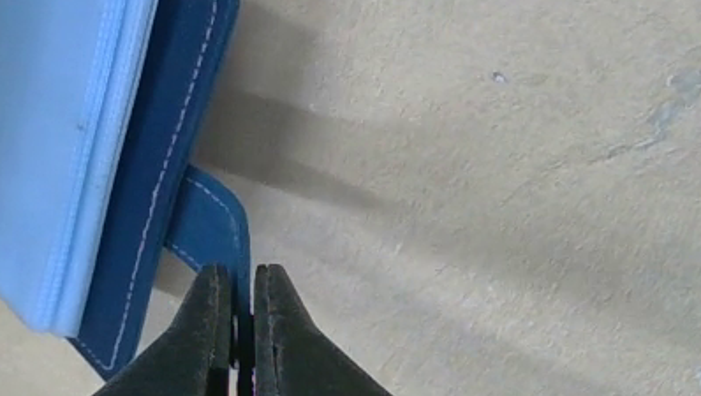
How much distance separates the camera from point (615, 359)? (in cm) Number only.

18.2

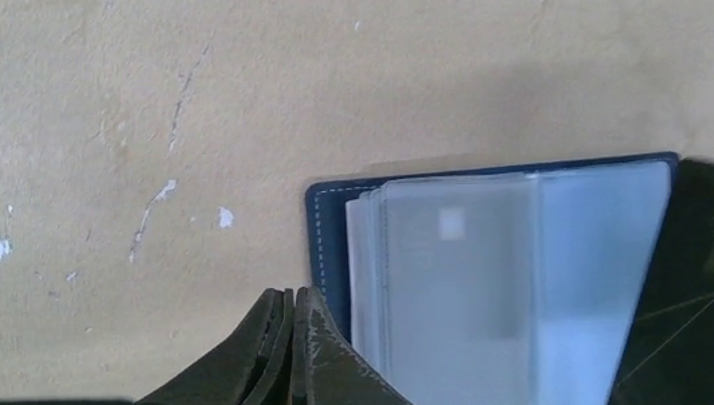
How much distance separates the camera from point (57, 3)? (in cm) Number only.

17.5

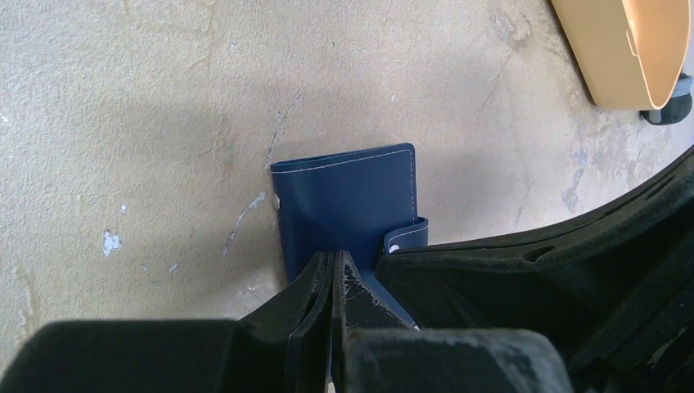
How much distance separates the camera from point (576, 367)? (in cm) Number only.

8.7

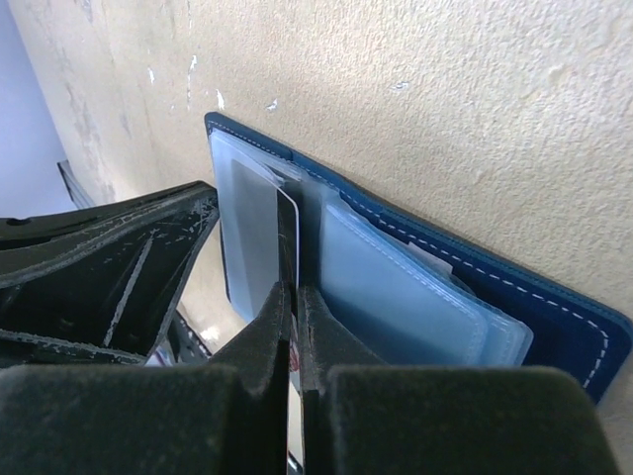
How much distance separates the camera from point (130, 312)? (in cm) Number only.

18.0

